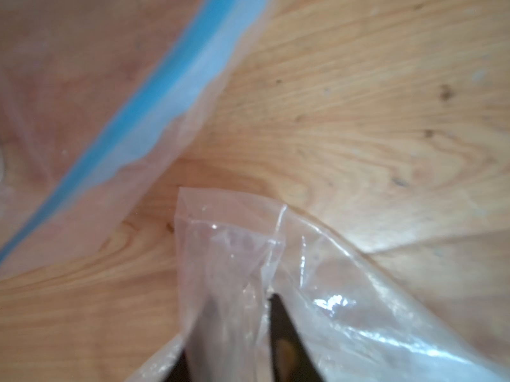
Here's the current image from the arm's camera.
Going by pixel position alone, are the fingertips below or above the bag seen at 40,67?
below
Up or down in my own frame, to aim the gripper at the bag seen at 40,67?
up
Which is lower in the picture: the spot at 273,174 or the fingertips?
the fingertips
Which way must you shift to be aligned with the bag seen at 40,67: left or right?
left
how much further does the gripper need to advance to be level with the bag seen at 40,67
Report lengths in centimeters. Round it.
4
